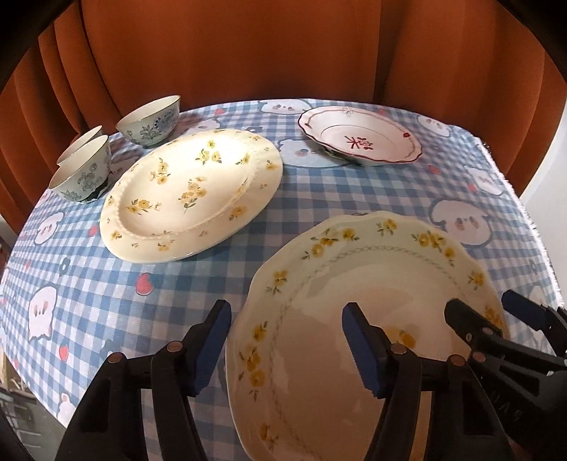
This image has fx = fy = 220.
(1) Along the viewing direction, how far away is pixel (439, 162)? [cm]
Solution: About 27.3 centimeters from the camera.
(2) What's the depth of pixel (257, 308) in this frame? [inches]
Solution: Roughly 4.8 inches from the viewpoint.
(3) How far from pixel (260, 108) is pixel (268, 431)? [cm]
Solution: I get 45.9 centimeters.
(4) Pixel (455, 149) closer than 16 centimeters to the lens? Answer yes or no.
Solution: no
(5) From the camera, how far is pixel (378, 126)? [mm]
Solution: I'd say 287 millimeters.
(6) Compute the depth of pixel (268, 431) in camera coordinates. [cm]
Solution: Roughly 8.6 centimeters.
